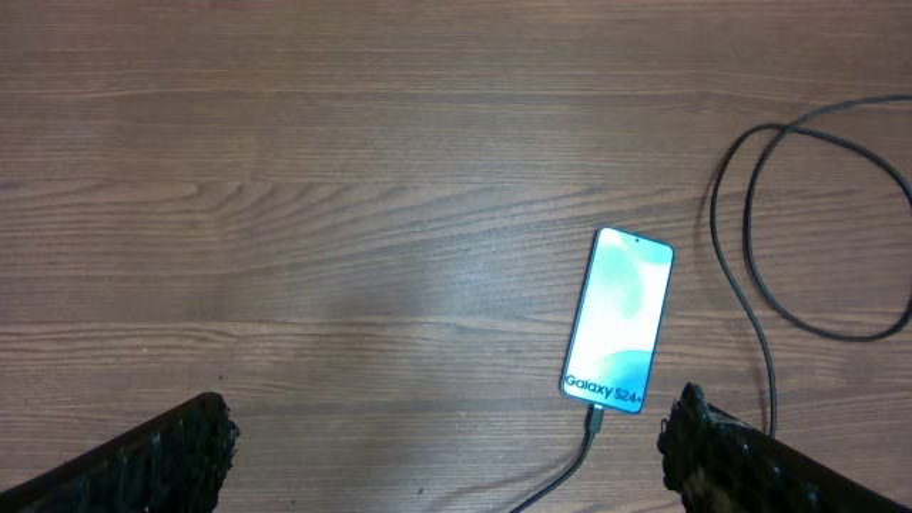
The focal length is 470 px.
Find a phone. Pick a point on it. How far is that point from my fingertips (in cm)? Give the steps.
Where the fingertips would meet: at (452, 421), depth ≈ 9.5 cm
Phone: at (629, 277), depth ≈ 42.3 cm
Ahead = object depth - fingertip depth = 42.3 - 9.5 = 32.8 cm
Right of the fingertips ≈ 15.8 cm
Down from the fingertips ≈ -1.6 cm
Straight-line distance = √(ahead² + right² + down²) = √(32.8² + 15.8² + (-1.6)²) = 36.4 cm
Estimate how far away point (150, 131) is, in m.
0.414
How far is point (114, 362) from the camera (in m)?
0.383
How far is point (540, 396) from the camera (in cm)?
40.9
